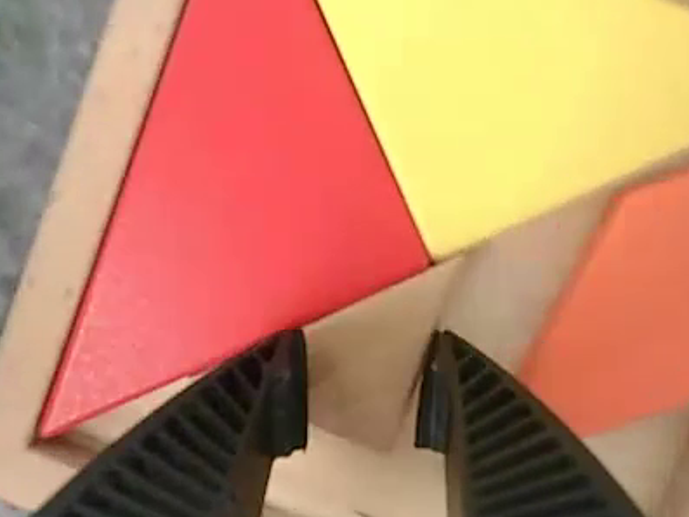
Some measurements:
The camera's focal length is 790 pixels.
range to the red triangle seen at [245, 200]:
12.6cm
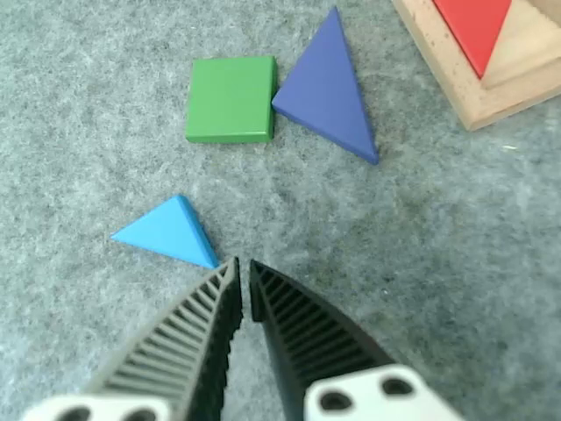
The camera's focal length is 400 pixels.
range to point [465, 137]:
14.7cm
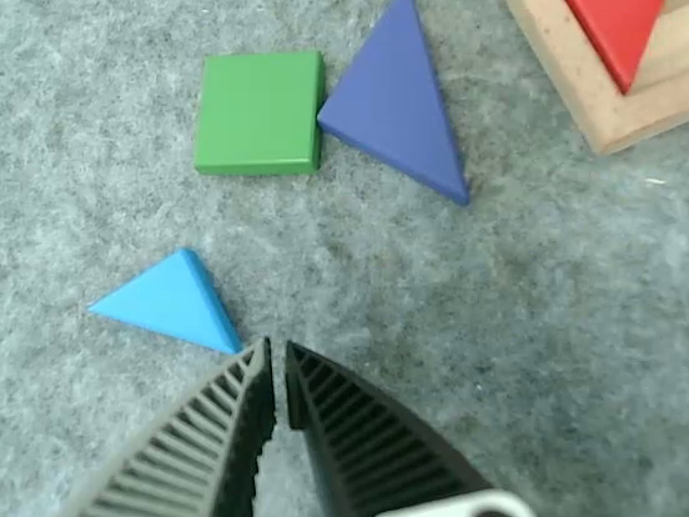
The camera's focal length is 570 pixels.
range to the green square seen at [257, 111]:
16.1cm
